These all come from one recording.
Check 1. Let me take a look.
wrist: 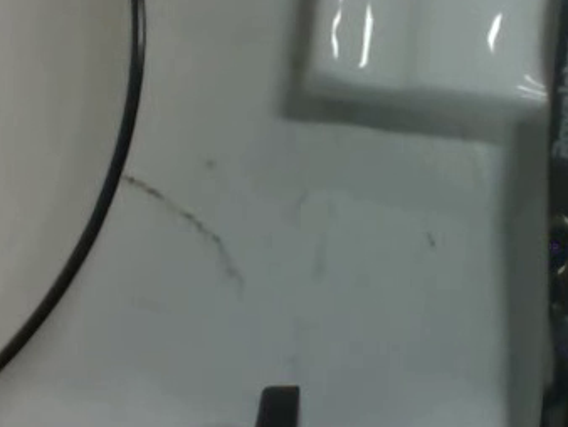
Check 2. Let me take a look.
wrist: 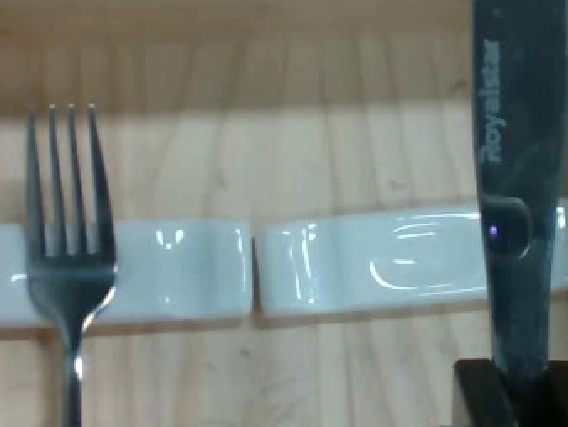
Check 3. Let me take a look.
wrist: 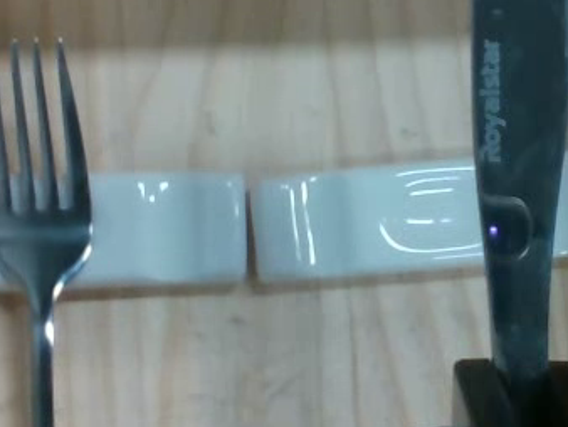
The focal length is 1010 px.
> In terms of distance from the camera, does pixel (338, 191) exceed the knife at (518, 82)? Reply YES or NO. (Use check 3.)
YES
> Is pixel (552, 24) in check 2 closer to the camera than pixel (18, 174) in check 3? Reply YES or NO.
YES
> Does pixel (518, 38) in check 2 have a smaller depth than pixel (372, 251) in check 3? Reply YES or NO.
YES
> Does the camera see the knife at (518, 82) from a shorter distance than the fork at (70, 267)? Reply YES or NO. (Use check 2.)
YES
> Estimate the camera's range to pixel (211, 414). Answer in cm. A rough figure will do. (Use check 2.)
34 cm
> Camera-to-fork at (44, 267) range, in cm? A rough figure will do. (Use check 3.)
29 cm
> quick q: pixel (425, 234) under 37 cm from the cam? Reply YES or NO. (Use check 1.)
YES
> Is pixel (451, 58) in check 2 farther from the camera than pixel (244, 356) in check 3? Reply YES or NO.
YES
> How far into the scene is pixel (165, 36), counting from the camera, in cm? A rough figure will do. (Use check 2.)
37 cm
